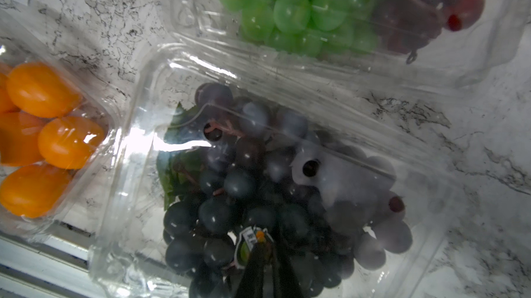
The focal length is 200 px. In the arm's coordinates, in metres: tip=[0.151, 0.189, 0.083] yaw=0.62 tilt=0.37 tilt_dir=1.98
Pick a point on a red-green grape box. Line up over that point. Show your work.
Red-green grape box: pixel (299, 10)
Where the gripper would land: (263, 197)
Gap right in the image ≈ 0.014 m
Gap up in the image ≈ 0.111 m
Image right, in the arm's axes = (cos(yaw), sin(yaw)) = (cos(0.62), sin(0.62)) = (0.814, 0.581)
Image up, in the arm's axes = (-sin(yaw), cos(yaw)) = (-0.581, 0.814)
Move = gap right × image right + gap up × image up = 0.014 × (0.814, 0.581) + 0.111 × (-0.581, 0.814) = (-0.053, 0.098) m
Goal = tip + move = (0.151, 0.189) + (-0.053, 0.098) = (0.098, 0.287) m
Distance to move = √((-0.053)² + 0.098²) = 0.111 m
Lined up to begin with (within 0.02 m)? 0.111 ≥ 0.02, so no
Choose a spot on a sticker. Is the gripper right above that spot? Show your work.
Sticker: pixel (250, 243)
Where the gripper would land: (263, 197)
Gap right in the image ≈ -0.009 m
Gap up in the image ≈ 0.009 m (as if seen from straight overhead; perspective puts the point's pixel below the landing spot)
Image right, in the arm's axes = (cos(yaw), sin(yaw)) = (cos(0.62), sin(0.62)) = (0.814, 0.581)
Image up, in the arm's axes = (-sin(yaw), cos(yaw)) = (-0.581, 0.814)
Move = gap right × image right + gap up × image up = -0.009 × (0.814, 0.581) + 0.009 × (-0.581, 0.814) = (-0.013, 0.002) m
Goal = tip + move = (0.151, 0.189) + (-0.013, 0.002) = (0.138, 0.191) m
Distance to move = √((-0.013)² + 0.002²) = 0.013 m
Lined up (within 0.02 m)? 0.013 < 0.02, so yes
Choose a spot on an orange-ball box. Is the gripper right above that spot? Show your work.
Orange-ball box: pixel (42, 141)
Where the gripper would land: (263, 197)
Gap right in the image ≈ -0.139 m
Gap up in the image ≈ 0.049 m
Image right, in the arm's axes = (cos(yaw), sin(yaw)) = (cos(0.62), sin(0.62)) = (0.814, 0.581)
Image up, in the arm's axes = (-sin(yaw), cos(yaw)) = (-0.581, 0.814)
Move = gap right × image right + gap up × image up = -0.139 × (0.814, 0.581) + 0.049 × (-0.581, 0.814) = (-0.142, -0.041) m
Goal = tip + move = (0.151, 0.189) + (-0.142, -0.041) = (0.009, 0.148) m
Distance to move = √((-0.142)² + (-0.041)²) = 0.148 m
Lined up (within 0.02 m)? 0.148 ≥ 0.02, so no
